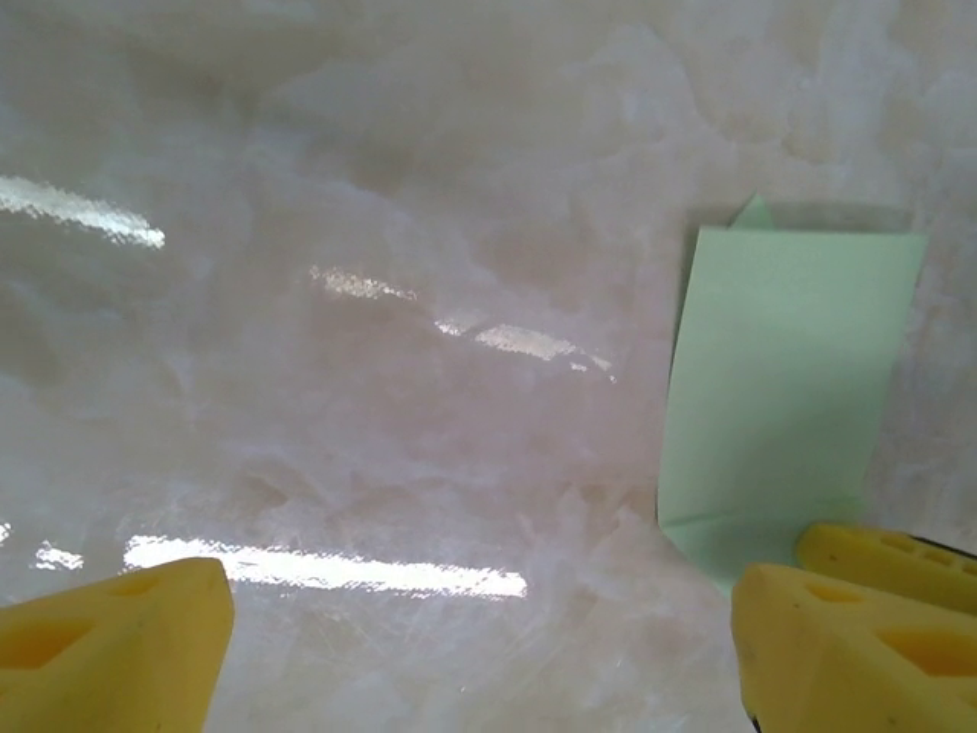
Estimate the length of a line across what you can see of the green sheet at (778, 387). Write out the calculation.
Physical size ≈ 12.5 cm
Edge pixels: (735, 581), (814, 232)
Apparent size = sqrt((814 - 735)^2 + (581 - 232)^2) = 358 px
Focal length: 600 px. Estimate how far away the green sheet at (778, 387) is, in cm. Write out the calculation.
Distance = focal length * physical size / apparent size = 600 * 12.5 / 358 = 20.9 cm
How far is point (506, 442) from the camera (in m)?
0.169
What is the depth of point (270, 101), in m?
0.126
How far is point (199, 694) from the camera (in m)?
0.086
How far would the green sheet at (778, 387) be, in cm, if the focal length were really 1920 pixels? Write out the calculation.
Distance = focal length * physical size / apparent size = 1920 * 12.5 / 358 = 67.0 cm
